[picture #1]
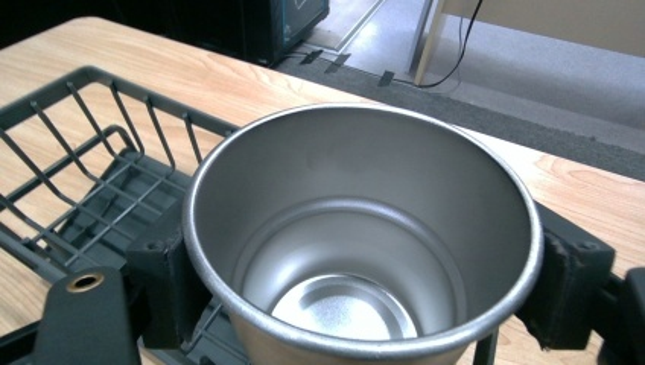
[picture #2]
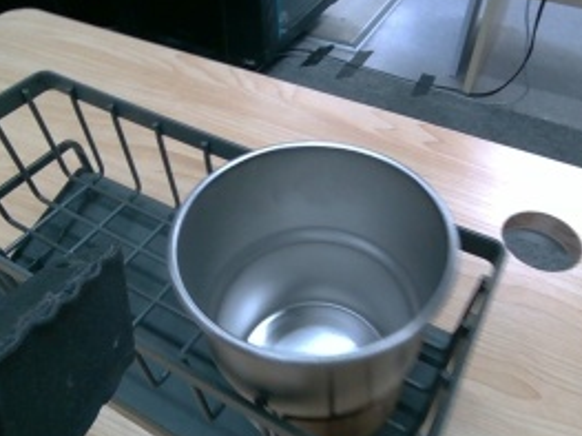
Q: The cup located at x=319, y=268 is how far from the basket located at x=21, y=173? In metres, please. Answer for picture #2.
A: 0.169 m
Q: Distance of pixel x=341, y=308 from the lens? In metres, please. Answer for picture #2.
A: 0.183 m
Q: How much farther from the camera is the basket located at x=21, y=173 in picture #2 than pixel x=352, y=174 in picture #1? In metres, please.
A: 0.150 m
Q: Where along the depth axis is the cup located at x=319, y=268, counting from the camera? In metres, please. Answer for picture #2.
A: 0.181 m
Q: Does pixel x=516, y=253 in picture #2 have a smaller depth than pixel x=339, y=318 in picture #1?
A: no
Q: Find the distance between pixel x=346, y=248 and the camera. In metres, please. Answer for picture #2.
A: 0.176 m
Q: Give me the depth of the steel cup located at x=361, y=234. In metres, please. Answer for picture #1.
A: 0.114 m
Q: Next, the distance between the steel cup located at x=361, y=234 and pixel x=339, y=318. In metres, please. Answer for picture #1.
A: 0.028 m
